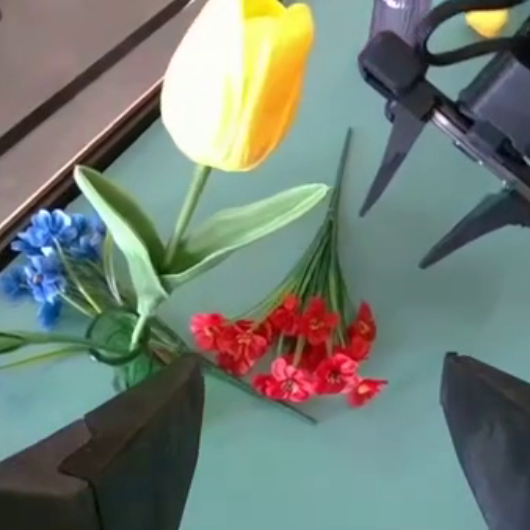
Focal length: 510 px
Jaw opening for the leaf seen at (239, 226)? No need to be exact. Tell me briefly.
Around 16 mm across.
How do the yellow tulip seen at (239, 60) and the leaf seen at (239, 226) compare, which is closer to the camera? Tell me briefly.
The yellow tulip, I think.
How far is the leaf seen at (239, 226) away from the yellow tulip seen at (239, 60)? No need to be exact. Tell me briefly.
Somewhere around 82 mm.
